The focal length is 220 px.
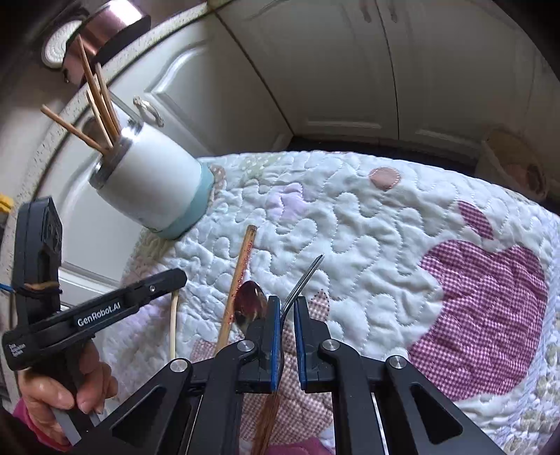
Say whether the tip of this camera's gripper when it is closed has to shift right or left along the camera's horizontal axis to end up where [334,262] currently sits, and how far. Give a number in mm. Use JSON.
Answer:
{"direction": "right", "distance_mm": 36}

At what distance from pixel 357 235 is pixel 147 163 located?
19.3cm

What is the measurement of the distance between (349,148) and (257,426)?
35.86 inches

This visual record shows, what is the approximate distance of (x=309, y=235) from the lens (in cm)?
16.4

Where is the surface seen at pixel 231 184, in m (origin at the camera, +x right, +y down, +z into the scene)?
(-0.054, -0.070, 0.224)

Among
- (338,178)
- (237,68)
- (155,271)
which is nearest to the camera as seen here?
(338,178)

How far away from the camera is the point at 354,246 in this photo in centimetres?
14.8

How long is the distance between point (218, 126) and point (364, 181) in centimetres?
56.2

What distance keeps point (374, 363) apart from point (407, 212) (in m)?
0.110

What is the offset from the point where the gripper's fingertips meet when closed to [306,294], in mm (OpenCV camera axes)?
(16, -4, 21)

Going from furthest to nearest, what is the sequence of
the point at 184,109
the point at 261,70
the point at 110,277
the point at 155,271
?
the point at 261,70 > the point at 184,109 > the point at 110,277 > the point at 155,271

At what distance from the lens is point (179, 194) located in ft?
0.658

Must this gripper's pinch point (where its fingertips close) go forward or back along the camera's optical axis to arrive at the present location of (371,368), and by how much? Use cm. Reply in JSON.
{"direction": "back", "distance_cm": 6.3}

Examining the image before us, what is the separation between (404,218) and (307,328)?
0.341ft

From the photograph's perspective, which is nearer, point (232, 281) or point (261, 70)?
point (232, 281)

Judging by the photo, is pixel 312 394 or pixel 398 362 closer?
pixel 398 362

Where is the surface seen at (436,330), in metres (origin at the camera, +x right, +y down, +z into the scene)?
(0.098, 0.051, 0.104)

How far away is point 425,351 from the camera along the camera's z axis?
0.335ft

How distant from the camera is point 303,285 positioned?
0.498 feet

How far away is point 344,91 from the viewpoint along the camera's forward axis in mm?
559

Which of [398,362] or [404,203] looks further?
[404,203]

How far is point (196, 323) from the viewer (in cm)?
18.0

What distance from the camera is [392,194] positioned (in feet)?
0.464

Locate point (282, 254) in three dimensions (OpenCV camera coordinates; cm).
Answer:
(0.1, 0.4, 16.7)

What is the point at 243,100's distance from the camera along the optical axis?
1.929 ft

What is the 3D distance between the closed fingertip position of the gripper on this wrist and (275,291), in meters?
0.031

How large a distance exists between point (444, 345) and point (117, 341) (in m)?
0.379
